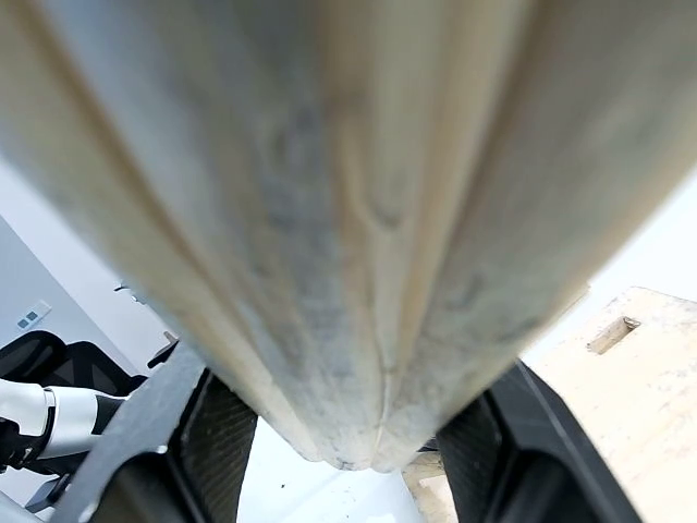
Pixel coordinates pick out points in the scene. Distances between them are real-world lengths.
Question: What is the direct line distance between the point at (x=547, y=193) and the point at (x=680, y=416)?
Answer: Roughly 0.23 meters

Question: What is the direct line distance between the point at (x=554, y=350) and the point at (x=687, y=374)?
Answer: Roughly 0.08 meters

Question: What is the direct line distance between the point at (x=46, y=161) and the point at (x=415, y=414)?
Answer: Roughly 0.07 meters

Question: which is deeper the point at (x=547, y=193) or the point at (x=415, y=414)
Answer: The point at (x=415, y=414)

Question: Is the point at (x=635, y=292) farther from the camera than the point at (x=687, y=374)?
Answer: Yes

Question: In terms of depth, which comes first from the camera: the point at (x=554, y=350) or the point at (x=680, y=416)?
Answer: The point at (x=680, y=416)

